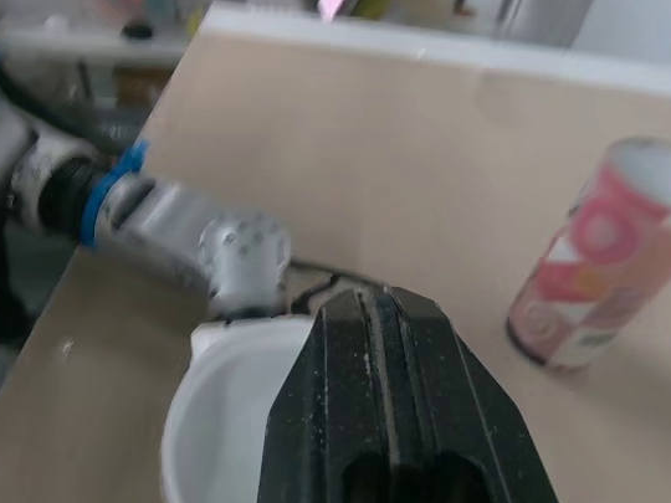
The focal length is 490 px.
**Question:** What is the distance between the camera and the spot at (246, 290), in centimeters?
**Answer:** Around 25.4 centimeters.

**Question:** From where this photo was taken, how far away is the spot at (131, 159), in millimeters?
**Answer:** 298 millimeters.

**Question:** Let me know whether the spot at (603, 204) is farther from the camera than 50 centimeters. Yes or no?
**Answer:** No

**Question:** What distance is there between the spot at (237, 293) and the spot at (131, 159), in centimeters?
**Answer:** Roughly 11.8 centimeters.

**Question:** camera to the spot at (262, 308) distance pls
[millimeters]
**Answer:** That's 252 millimeters.

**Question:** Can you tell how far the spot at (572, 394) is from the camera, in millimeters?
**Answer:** The camera is 324 millimeters from the spot at (572, 394).

